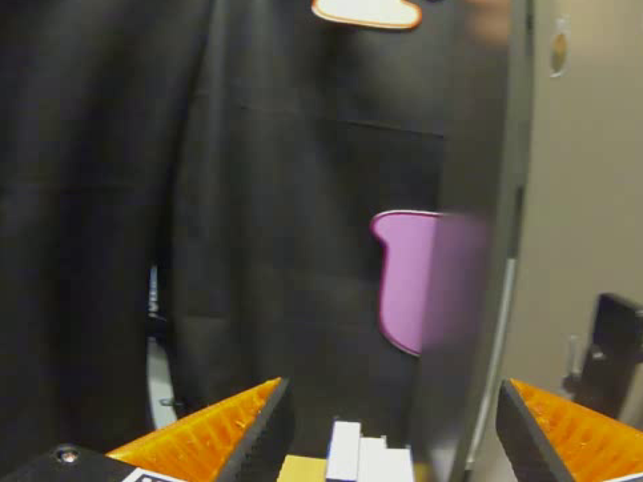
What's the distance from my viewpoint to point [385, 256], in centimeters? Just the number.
69.4
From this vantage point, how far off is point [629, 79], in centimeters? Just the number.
15.5
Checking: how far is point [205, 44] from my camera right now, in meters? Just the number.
0.602
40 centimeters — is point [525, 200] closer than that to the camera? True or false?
True
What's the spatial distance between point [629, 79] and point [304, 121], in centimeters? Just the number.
55.3
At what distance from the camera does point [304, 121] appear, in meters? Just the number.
0.662
